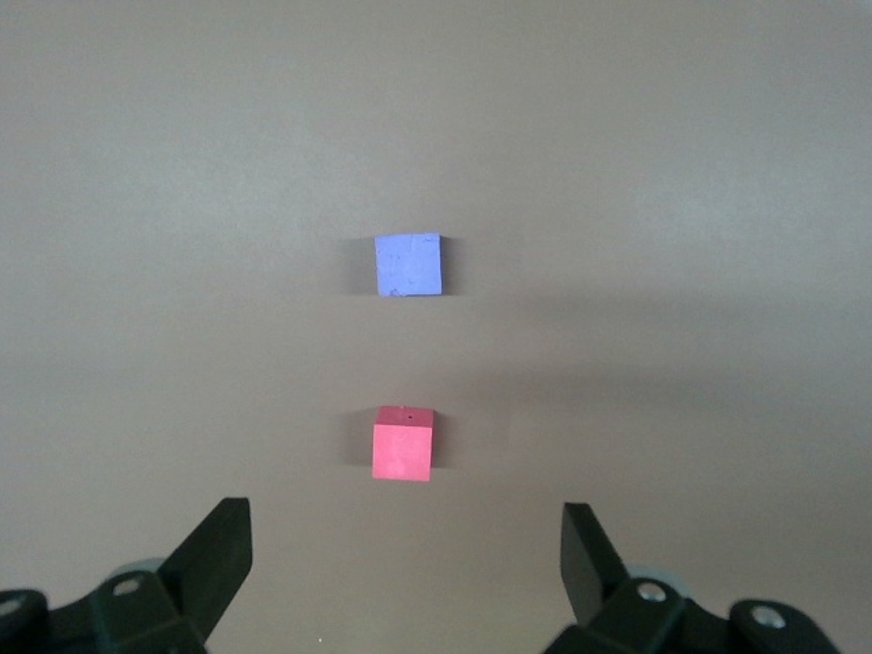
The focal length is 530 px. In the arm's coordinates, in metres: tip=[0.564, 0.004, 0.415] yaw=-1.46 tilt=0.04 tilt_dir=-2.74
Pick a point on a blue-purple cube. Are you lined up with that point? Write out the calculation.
Blue-purple cube: at (408, 265)
Where the gripper would land: (427, 341)
Error right in the image ≈ -0.016 m
Error up in the image ≈ 0.083 m
Image right, in the arm's axes = (cos(yaw), sin(yaw)) = (cos(-1.46), sin(-1.46)) = (0.111, -0.994)
Image up, in the arm's axes = (-sin(yaw), cos(yaw)) = (0.994, 0.111)
Move = error right × image right + error up × image up = -0.016 × (0.111, -0.994) + 0.083 × (0.994, 0.111) = (0.081, 0.025) m
Goal = tip + move = (0.564, 0.004) + (0.081, 0.025) = (0.645, 0.029) m
Length of the move = √(0.081² + 0.025²) = 0.085 m
Lined up (within 0.02 m)? 0.085 ≥ 0.02, so no
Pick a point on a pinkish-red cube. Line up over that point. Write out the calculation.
Pinkish-red cube: at (402, 444)
Where the gripper would land: (427, 341)
Error right in the image ≈ -0.026 m
Error up in the image ≈ -0.099 m
Image right, in the arm's axes = (cos(yaw), sin(yaw)) = (cos(-1.46), sin(-1.46)) = (0.111, -0.994)
Image up, in the arm's axes = (-sin(yaw), cos(yaw)) = (0.994, 0.111)
Move = error right × image right + error up × image up = -0.026 × (0.111, -0.994) + (-0.099) × (0.994, 0.111) = (-0.101, 0.015) m
Goal = tip + move = (0.564, 0.004) + (-0.101, 0.015) = (0.463, 0.019) m
Length of the move = √((-0.101)² + 0.015²) = 0.102 m
Already lined up (within 0.02 m)? 0.102 ≥ 0.02, so no
